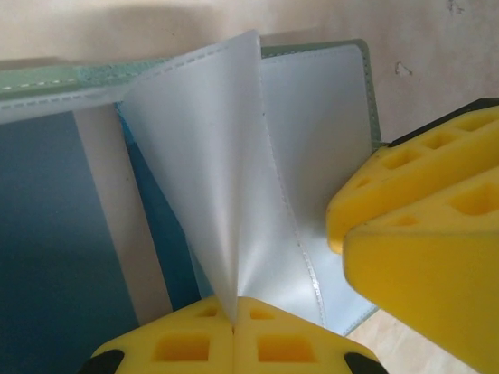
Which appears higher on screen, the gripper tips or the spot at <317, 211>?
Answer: the spot at <317, 211>
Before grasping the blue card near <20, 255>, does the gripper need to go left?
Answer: yes
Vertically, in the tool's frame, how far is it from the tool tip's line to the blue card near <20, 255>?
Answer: up by 1.1 inches
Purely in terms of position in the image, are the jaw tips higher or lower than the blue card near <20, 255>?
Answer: lower
